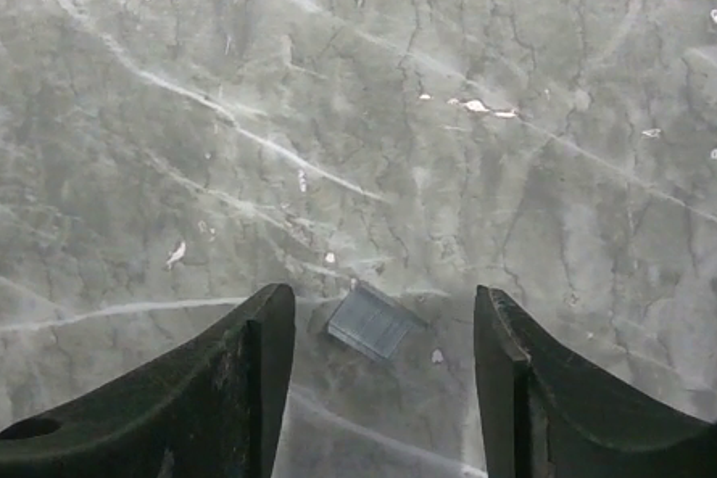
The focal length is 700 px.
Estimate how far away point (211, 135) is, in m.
0.146
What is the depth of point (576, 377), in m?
0.093
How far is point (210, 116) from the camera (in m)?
0.145
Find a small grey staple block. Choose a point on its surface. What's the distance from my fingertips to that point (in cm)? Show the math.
Where the fingertips would meet: pixel (381, 305), depth ≈ 14.9 cm
Small grey staple block: pixel (369, 324), depth ≈ 15.6 cm
Ahead = object depth − fingertip depth = 15.6 − 14.9 = 0.7 cm
Right of the fingertips ≈ -0.3 cm
Down from the fingertips ≈ 0.5 cm
Total distance = √(ahead² + right² + down²) = √(0.7² + (-0.3)² + 0.5²) = 0.9 cm
